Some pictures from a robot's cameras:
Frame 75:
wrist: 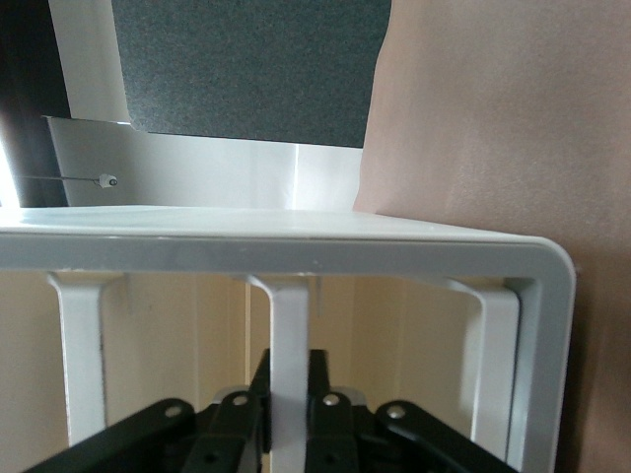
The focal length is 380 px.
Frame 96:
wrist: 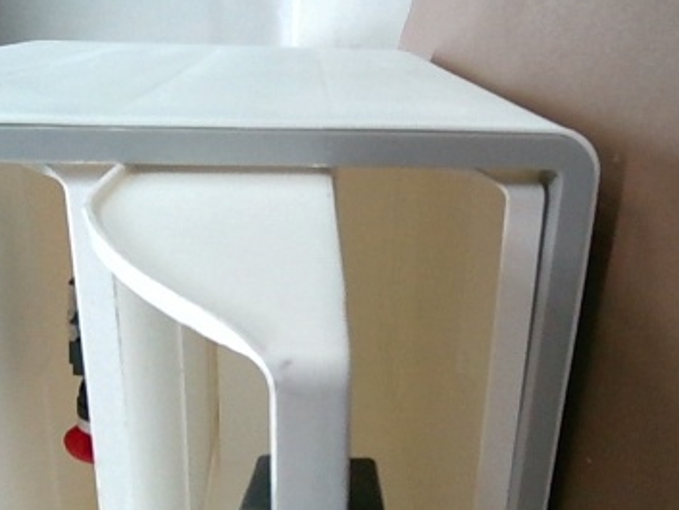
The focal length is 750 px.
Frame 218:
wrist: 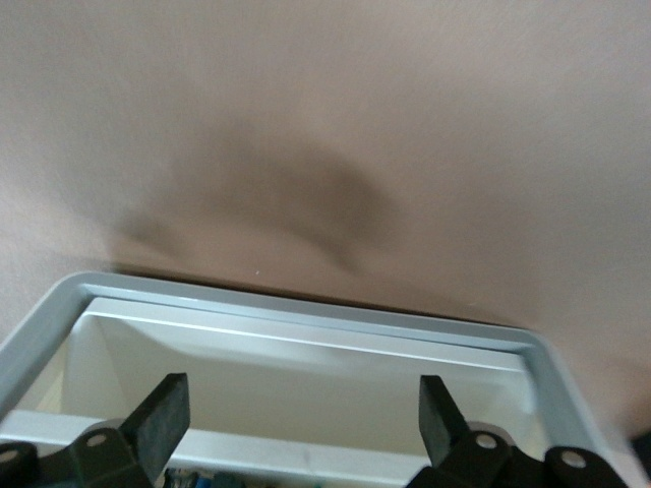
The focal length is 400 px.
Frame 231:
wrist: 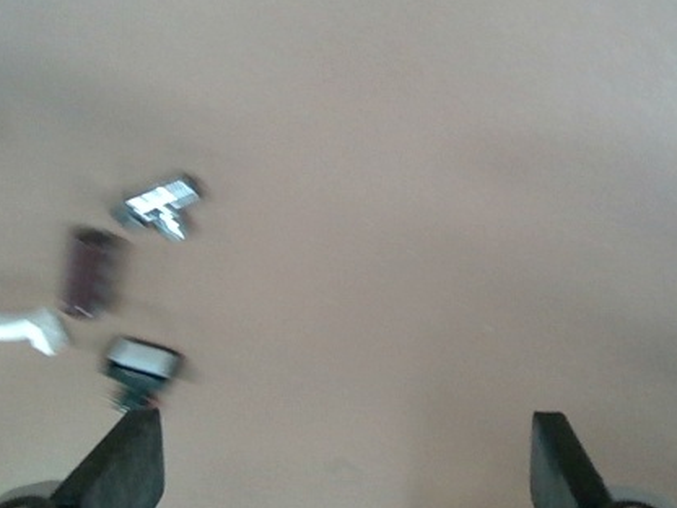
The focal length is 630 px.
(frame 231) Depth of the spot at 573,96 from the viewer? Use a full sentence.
The range from the camera to the spot at 573,96 is 42.2 cm.
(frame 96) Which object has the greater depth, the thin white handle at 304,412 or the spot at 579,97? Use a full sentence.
Looking at the thin white handle at 304,412 and the spot at 579,97, the one further back is the spot at 579,97.
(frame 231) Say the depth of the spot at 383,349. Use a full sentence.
The image puts the spot at 383,349 at a depth of 50.2 cm.
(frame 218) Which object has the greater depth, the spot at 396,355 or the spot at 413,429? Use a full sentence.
Comparing how far the spot at 396,355 and the spot at 413,429 are from the camera, the farther is the spot at 413,429.
